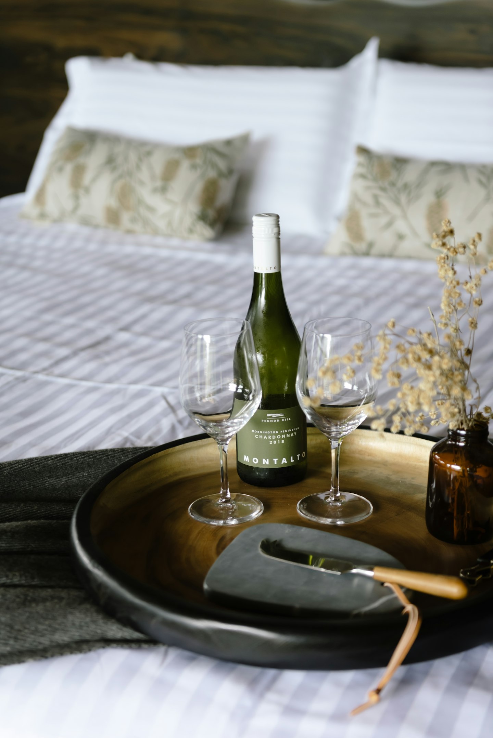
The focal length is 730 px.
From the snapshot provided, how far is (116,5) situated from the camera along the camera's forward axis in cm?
273

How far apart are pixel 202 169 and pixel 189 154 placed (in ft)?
0.23

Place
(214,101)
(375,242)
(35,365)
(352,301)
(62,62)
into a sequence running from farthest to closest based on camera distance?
1. (62,62)
2. (214,101)
3. (375,242)
4. (352,301)
5. (35,365)

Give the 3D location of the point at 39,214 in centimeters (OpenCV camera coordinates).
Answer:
(-67, -50, 237)

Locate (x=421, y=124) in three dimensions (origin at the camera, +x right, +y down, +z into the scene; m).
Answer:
(0.50, -0.70, 2.09)

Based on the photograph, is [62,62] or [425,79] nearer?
[425,79]

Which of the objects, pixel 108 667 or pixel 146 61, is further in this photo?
pixel 146 61

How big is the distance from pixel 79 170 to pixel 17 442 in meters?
1.40

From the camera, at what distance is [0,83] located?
2.99 metres

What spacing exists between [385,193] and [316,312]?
0.55m

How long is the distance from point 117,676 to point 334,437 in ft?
1.11

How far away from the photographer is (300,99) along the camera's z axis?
225cm

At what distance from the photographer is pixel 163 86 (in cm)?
240

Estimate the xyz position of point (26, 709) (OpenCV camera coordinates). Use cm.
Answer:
(-18, 28, 61)

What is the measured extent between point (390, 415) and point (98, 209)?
144 centimetres

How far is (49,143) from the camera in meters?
2.58

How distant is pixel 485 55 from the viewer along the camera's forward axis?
88.8 inches

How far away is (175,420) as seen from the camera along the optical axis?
1.16m

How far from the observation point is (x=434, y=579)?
0.61 meters

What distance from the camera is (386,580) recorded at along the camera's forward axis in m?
0.62

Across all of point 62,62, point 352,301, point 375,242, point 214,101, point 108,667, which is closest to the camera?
point 108,667

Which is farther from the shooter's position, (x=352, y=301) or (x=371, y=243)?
(x=371, y=243)

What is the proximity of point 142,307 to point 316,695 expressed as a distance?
120 centimetres
